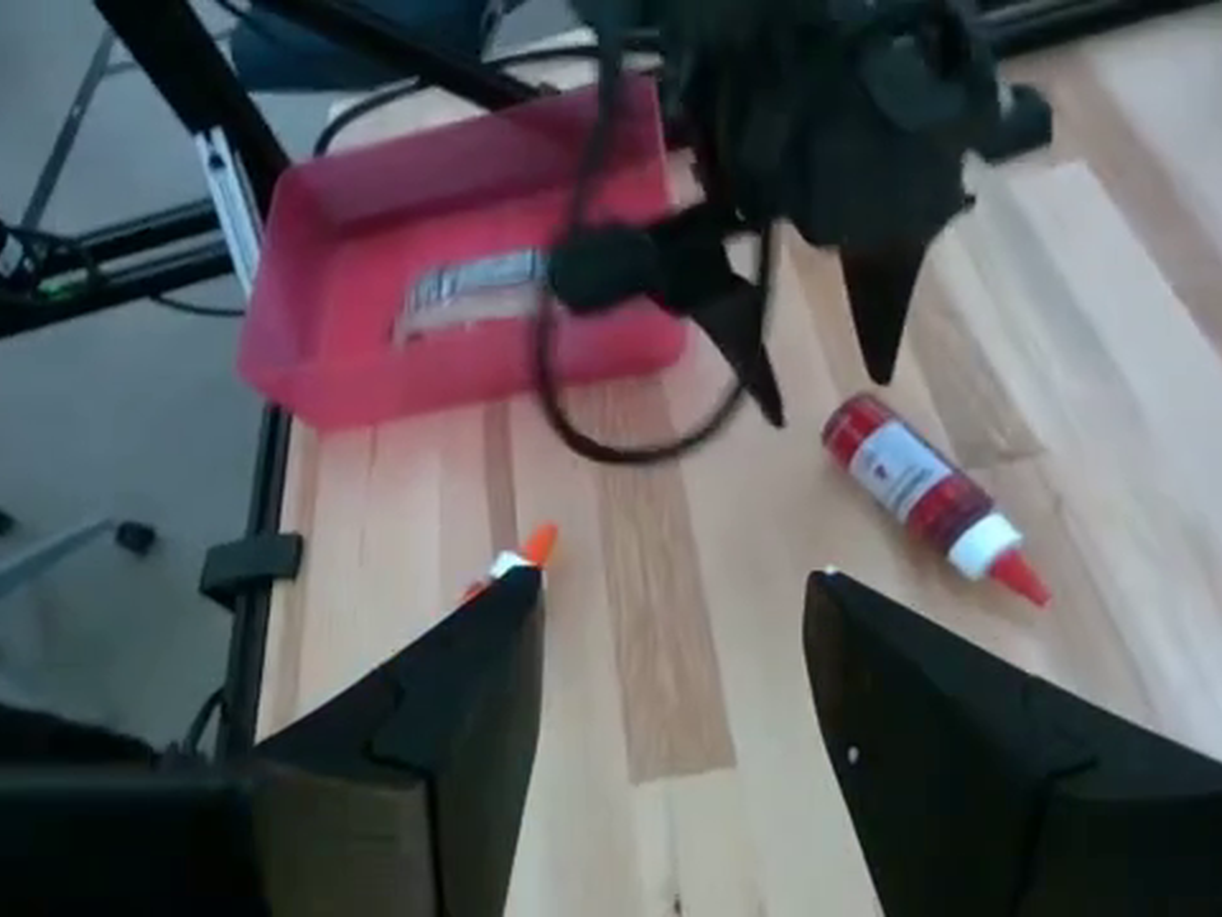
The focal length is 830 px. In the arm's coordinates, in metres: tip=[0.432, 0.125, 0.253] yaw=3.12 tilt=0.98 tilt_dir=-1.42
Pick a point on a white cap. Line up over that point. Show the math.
White cap: pixel (991, 536)
Where the gripper would land: (794, 882)
Gap right in the picture ≈ 0.097 m
Gap up in the picture ≈ 0.123 m
Picture right, in the arm's axes = (cos(yaw), sin(yaw)) = (cos(3.12), sin(3.12)) = (-1.000, 0.022)
Picture up, in the arm's axes = (-sin(yaw), cos(yaw)) = (-0.022, -1.000)
Move = gap right * picture right + gap up * picture up = 0.097 * (-1.000, 0.022) + 0.123 * (-0.022, -1.000) = (-0.100, -0.121) m
New position = tip + move = (0.432, 0.125) + (-0.100, -0.121) = (0.332, 0.004) m
Distance to move = sqrt((-0.100)^2 + (-0.121)^2) = 0.157 m
Lined up before moving (within 0.02 m)? 0.157 >= 0.02, so no
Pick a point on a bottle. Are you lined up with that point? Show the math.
Bottle: pixel (917, 485)
Where the gripper would land: (794, 882)
Gap right in the picture ≈ 0.073 m
Gap up in the picture ≈ 0.150 m
Picture right, in the arm's axes = (cos(yaw), sin(yaw)) = (cos(3.12), sin(3.12)) = (-1.000, 0.022)
Picture up, in the arm's axes = (-sin(yaw), cos(yaw)) = (-0.022, -1.000)
Move = gap right * picture right + gap up * picture up = 0.073 * (-1.000, 0.022) + 0.150 * (-0.022, -1.000) = (-0.076, -0.148) m
New position = tip + move = (0.432, 0.125) + (-0.076, -0.148) = (0.356, -0.023) m
Distance to move = sqrt((-0.076)^2 + (-0.148)^2) = 0.166 m
Lined up (within 0.02 m)? 0.166 >= 0.02, so no
